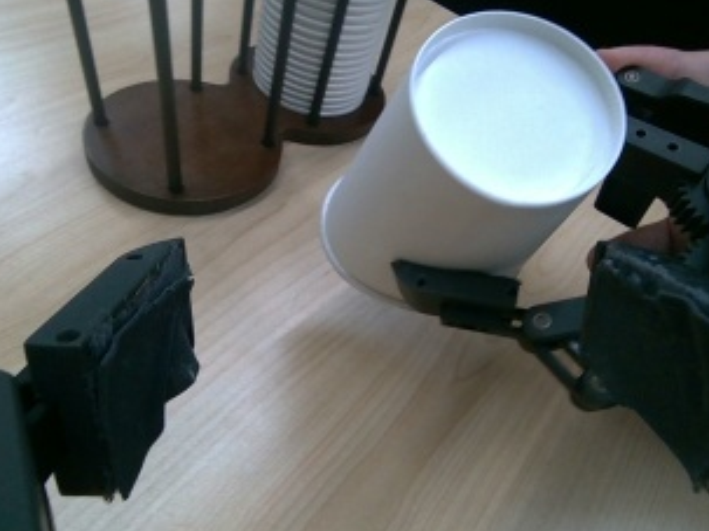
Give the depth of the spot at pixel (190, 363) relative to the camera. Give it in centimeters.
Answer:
9.8 cm.
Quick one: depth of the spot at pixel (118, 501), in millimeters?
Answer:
172 mm.
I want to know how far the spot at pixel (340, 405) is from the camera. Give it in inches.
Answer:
8.4 in.
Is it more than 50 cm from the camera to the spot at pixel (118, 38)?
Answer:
No.
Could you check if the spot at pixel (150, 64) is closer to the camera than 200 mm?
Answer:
No.
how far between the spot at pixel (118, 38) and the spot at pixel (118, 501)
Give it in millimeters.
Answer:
308 mm.
